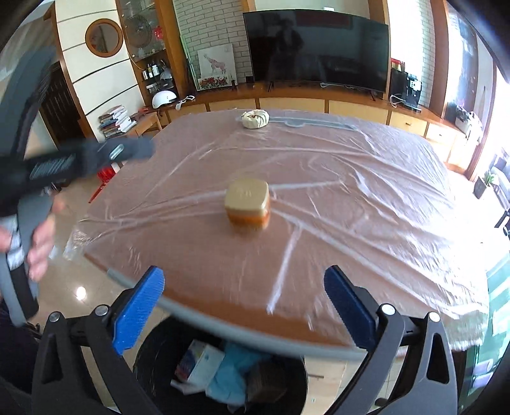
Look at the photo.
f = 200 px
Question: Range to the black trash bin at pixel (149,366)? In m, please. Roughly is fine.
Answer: 0.19 meters.

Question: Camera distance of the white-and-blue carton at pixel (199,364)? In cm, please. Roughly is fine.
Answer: 23 centimeters.

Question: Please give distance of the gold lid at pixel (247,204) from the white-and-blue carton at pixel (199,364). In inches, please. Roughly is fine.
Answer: 10 inches.

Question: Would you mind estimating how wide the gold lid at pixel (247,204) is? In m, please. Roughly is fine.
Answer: 0.05 meters.

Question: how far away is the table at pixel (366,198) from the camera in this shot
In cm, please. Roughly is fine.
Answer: 22 centimeters.

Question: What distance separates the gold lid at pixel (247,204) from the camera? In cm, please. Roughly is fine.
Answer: 19 centimeters.

